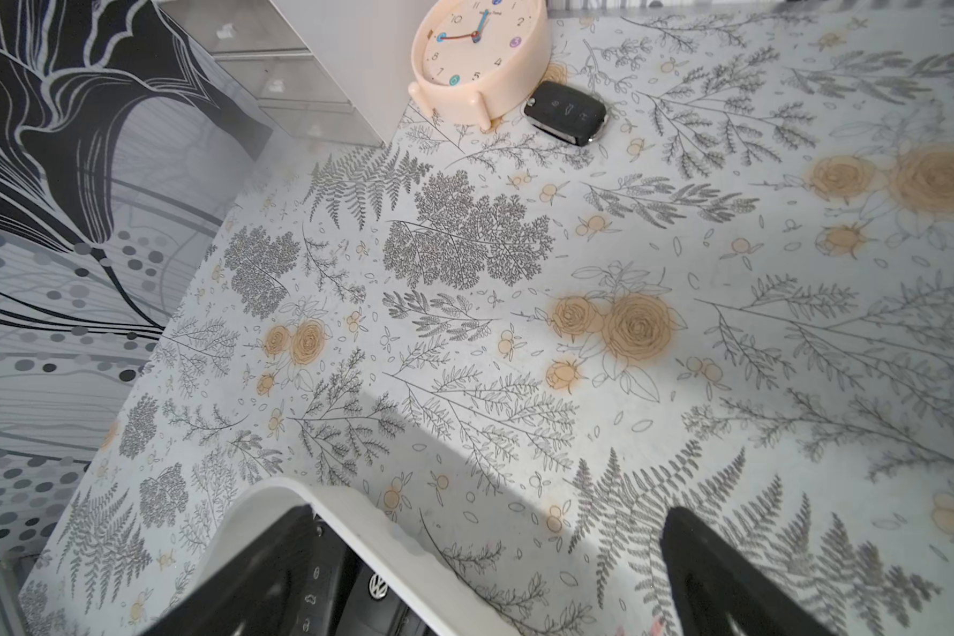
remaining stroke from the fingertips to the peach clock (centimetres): 31.4
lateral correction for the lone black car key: right
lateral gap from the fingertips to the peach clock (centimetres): left by 0.9
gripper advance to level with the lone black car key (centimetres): 25.4
